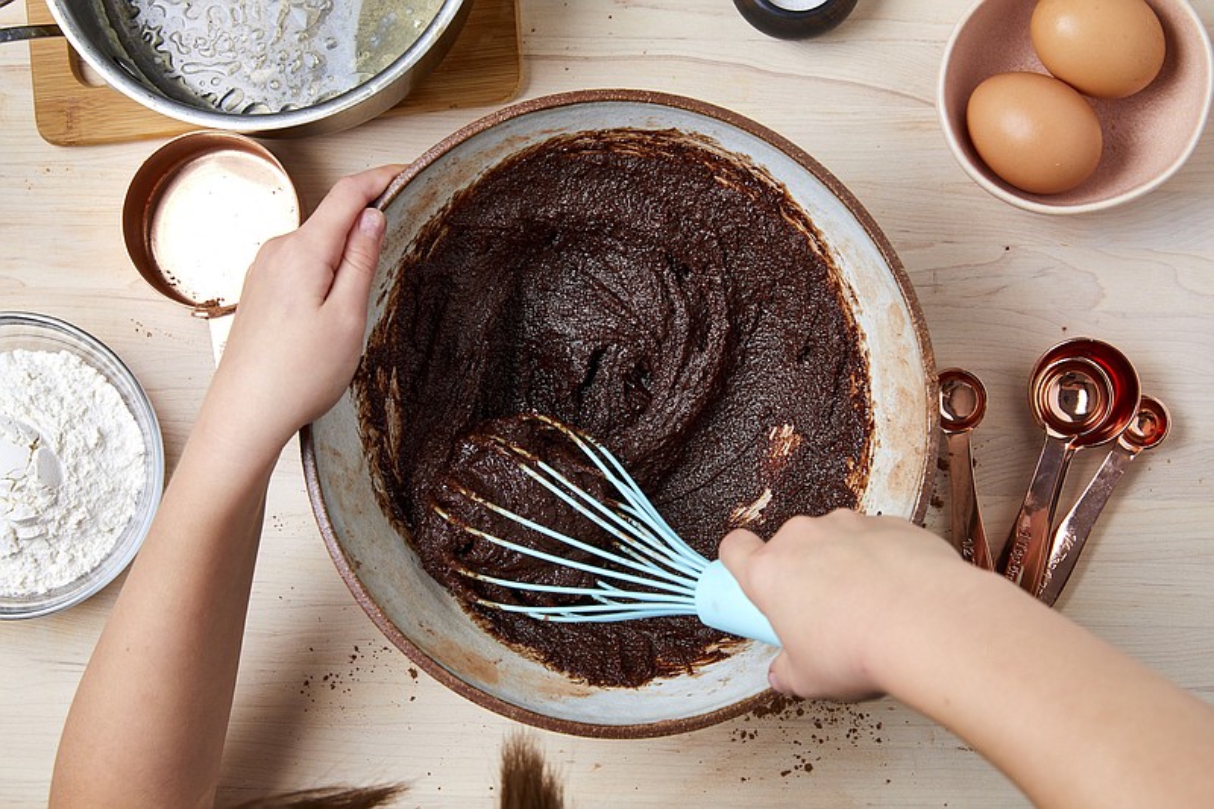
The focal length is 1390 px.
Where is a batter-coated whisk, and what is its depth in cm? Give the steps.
Position in the image: (625, 563)
Edge pixels: (459, 487), (777, 639)
Size in the image = √((777 − 459)² + (639 − 487)²) = 352 px
Actual size ≈ 14.5 cm
Distance from the camera = focal length × actual size ÷ size in the image = 1390 × 14.5 ÷ 352 = 57.3 cm
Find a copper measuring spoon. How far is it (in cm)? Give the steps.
Position in the image: (1070, 422)
Edge pixels: (1012, 580), (1100, 343)
Size in the image = √((1100 − 1012)² + (580 − 343)²) = 253 px
Actual size ≈ 11.1 cm
Distance from the camera = focal length × actual size ÷ size in the image = 1390 × 11.1 ÷ 253 = 61.0 cm
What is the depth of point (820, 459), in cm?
58.8
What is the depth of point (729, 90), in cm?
62.8
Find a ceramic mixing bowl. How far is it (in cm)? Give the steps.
Position in the image: (436, 606)
Edge pixels: (427, 670), (814, 164)
Size in the image = √((814 − 427)² + (670 − 164)²) = 637 px
Actual size ≈ 25.1 cm
Distance from the camera = focal length × actual size ÷ size in the image = 1390 × 25.1 ÷ 637 = 54.8 cm
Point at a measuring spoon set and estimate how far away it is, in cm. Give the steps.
Position in the image: (1070, 425)
Edge pixels: (988, 568), (1113, 346)
Size in the image = √((1113 − 988)² + (568 − 346)²) = 255 px
Actual size ≈ 11.1 cm
Distance from the camera = focal length × actual size ÷ size in the image = 1390 × 11.1 ÷ 255 = 60.5 cm
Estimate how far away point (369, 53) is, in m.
0.623
